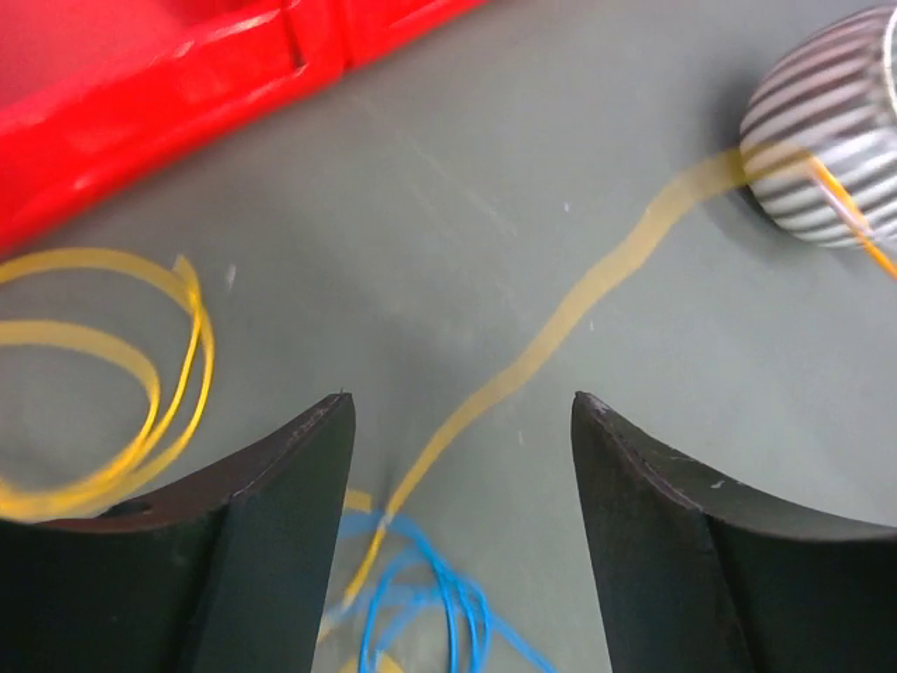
Input: For the next grasp on the red tray at pixel (114, 87), shift left or shift right? Answer in JSON.
Output: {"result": "left"}
Input: how much to nudge the hand left or right for the striped mug
[mm] Answer in JSON. Count right as positive.
Output: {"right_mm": 147}
Input: How far should I advance the hand so its fingertips are level with the red tray at pixel (114, 87), in mm? Answer in JSON.
Output: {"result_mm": 58}
